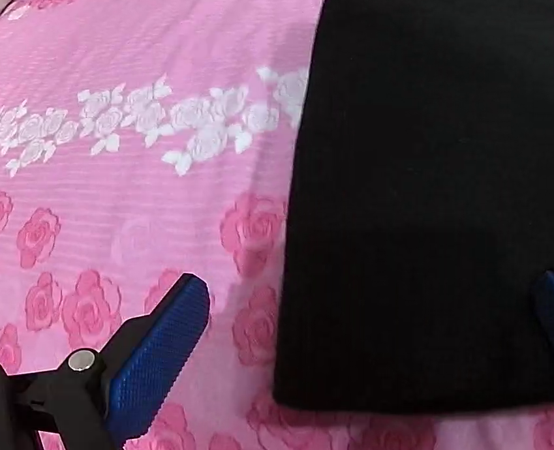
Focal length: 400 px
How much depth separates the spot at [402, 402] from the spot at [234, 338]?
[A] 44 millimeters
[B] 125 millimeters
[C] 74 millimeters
A
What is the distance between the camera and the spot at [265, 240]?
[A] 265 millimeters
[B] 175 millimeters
B
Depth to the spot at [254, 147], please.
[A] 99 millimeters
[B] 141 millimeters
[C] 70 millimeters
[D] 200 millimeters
D
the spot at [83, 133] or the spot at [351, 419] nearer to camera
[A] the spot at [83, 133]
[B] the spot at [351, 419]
B
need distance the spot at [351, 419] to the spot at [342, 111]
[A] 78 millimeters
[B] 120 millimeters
B
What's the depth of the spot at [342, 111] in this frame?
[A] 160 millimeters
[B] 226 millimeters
A
